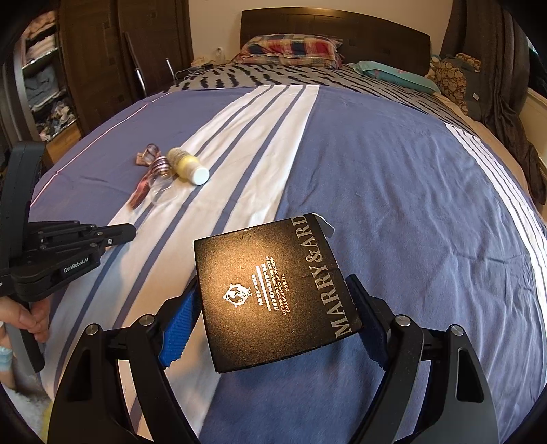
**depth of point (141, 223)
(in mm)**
201 mm

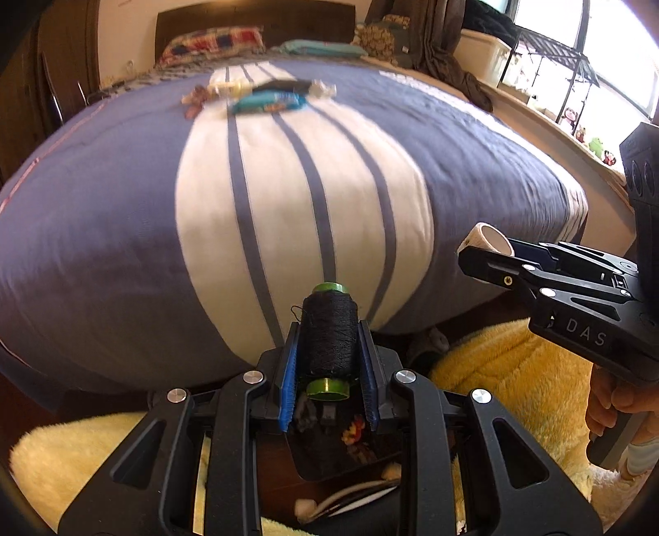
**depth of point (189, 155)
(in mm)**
180 mm

